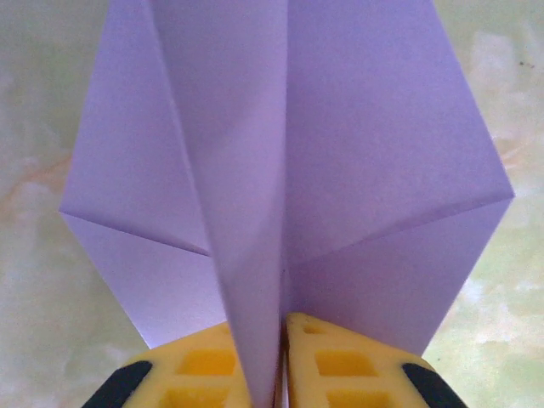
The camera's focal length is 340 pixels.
Estimate how far from the lens the marbled tabletop at (x=34, y=323) is. In centimetres, please. Digits only. -> 8.7
Please give distance of the paper plane at (x=340, y=153) from the marbled tabletop at (x=34, y=323). In centimetres, please. Digits only. -> 9.2
Could you estimate how far pixel (x=308, y=316) is from the camera in centimetres? Digits only. -> 8.5
whats closer to the camera pixel (x=521, y=356) or pixel (x=5, y=196) -> pixel (x=5, y=196)
Please tell me the depth of the paper plane at (x=340, y=153) as seen from the camera. In centimetres, please. Digits only. -> 8.8
Distance, pixel (x=56, y=134) to pixel (x=131, y=325) in centimetres? Digits only. -> 5.3
what depth is pixel (x=56, y=134) at
In centimetres, please. Digits only. -> 8.0
